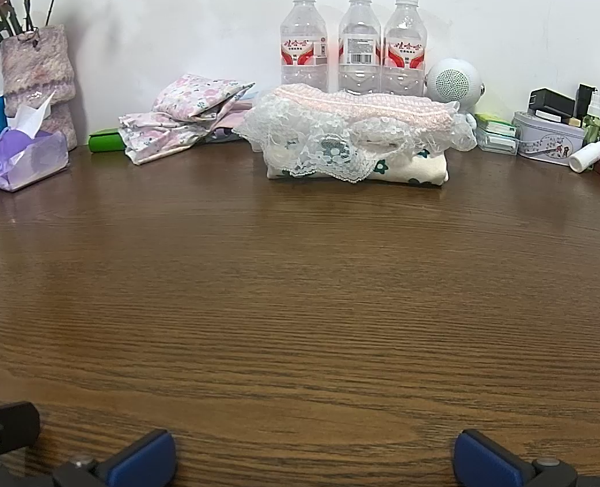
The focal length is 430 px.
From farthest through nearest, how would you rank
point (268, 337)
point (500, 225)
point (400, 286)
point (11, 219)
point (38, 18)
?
point (38, 18) → point (11, 219) → point (500, 225) → point (400, 286) → point (268, 337)

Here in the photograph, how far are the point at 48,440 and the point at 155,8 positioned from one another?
0.704m

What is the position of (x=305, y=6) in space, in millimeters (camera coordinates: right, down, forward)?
(3, -366, 584)

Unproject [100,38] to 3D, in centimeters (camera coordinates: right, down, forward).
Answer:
(-35.9, -39.2, 66.2)

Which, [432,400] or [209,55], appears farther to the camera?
[209,55]

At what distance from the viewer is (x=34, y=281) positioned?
276mm

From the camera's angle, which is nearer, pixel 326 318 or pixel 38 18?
pixel 326 318

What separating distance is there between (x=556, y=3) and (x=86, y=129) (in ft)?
2.792

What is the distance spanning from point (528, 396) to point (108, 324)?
22.7cm

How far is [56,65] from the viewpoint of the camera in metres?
0.608

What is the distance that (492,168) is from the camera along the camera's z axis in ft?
1.650

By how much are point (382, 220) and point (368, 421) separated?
0.206 m

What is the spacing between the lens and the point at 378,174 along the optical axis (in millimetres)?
413

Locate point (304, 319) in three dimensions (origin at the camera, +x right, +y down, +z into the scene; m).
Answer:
(0.002, 0.041, 0.228)

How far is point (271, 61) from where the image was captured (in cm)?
65.8

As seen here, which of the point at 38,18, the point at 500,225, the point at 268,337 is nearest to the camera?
the point at 268,337

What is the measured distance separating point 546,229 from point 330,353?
0.262 metres

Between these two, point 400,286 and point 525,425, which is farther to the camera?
point 400,286

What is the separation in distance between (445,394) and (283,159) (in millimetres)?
286

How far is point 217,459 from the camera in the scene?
0.486ft

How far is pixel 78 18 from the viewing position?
64.5 centimetres

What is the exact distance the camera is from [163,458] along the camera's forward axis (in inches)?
4.53

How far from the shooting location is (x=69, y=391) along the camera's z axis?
0.179 metres
